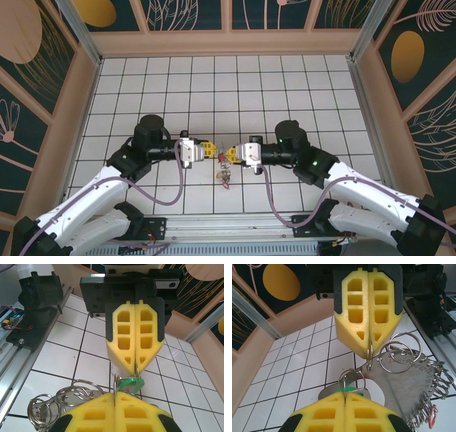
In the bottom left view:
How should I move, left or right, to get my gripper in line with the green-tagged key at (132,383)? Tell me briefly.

Right, no doubt.

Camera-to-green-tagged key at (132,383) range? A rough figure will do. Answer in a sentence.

The depth is 4 in.

